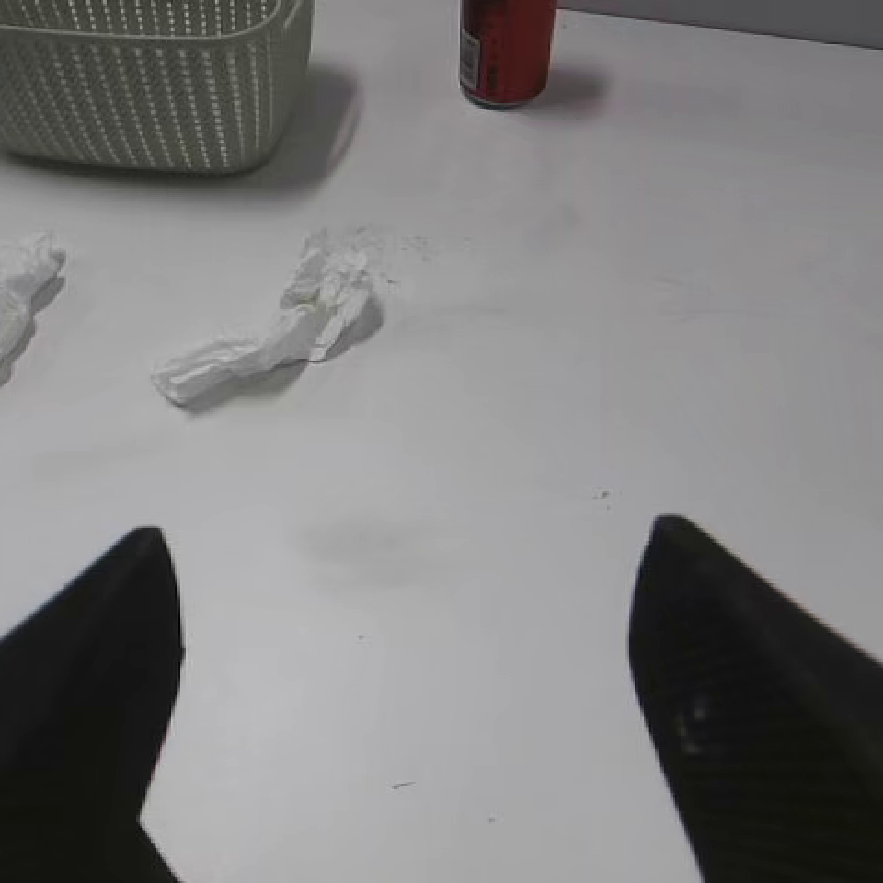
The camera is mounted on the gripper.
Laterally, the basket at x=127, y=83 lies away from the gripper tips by 137 mm to the left.
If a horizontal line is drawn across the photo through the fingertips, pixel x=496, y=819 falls below it.
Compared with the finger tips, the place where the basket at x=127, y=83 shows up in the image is higher.
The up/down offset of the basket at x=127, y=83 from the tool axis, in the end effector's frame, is 32 mm up.
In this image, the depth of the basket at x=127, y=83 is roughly 466 mm.
